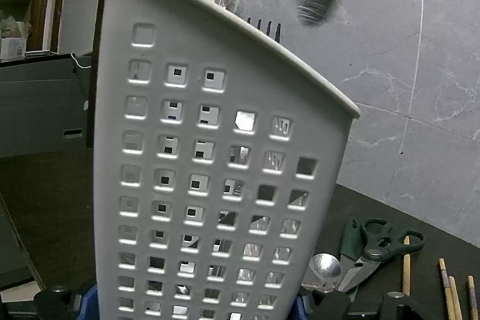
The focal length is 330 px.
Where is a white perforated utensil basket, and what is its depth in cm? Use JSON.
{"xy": [214, 176], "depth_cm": 8.8}
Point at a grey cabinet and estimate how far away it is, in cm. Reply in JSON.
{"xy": [22, 107], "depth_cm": 94.5}
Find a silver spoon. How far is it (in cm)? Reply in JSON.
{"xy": [325, 271], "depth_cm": 24.3}
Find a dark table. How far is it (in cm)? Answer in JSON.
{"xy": [426, 281], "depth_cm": 25.5}
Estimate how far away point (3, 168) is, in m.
0.39
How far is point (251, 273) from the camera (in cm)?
10.2
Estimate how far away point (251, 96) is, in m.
0.08
